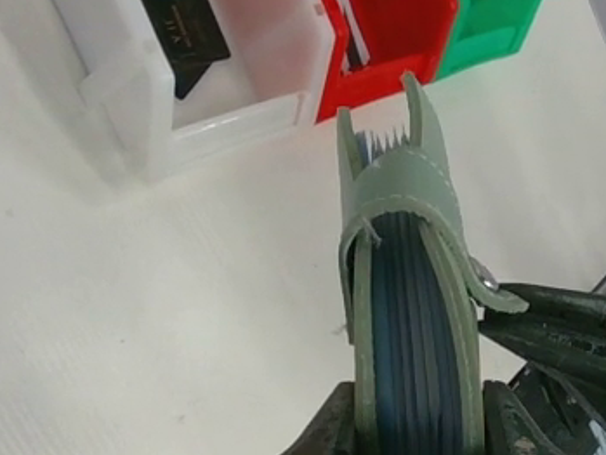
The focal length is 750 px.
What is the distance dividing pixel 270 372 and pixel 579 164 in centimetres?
40.8

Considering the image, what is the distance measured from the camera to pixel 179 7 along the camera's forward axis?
0.478 m

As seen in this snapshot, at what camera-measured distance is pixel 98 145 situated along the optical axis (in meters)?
0.437

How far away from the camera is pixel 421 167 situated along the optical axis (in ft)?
0.474

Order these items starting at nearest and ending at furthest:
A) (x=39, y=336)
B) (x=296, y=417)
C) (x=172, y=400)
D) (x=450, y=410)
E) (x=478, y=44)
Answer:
(x=450, y=410), (x=39, y=336), (x=172, y=400), (x=296, y=417), (x=478, y=44)

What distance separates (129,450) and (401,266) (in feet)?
1.045

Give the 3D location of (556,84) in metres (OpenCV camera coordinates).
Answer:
(0.246, -0.140, 0.714)

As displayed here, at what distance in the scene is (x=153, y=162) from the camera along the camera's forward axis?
0.418 m

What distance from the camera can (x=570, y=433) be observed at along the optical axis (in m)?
0.608

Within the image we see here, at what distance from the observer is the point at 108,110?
43.5 cm

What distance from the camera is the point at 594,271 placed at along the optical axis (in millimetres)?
696

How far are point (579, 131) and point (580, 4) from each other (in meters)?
0.144

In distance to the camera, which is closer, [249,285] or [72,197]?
[72,197]

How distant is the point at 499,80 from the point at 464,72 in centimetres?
4.6

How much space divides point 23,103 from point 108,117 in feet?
0.142

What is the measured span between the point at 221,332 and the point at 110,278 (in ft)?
0.232

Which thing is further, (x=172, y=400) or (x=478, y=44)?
(x=478, y=44)

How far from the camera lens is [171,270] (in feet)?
1.461

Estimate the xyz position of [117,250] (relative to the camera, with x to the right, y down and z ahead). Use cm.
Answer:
(-9.8, 1.4, 42.9)

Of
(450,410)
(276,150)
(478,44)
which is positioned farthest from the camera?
(478,44)

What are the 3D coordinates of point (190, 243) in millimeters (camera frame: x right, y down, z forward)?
(-63, 10, 456)

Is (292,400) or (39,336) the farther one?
(292,400)

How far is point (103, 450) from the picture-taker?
402 millimetres
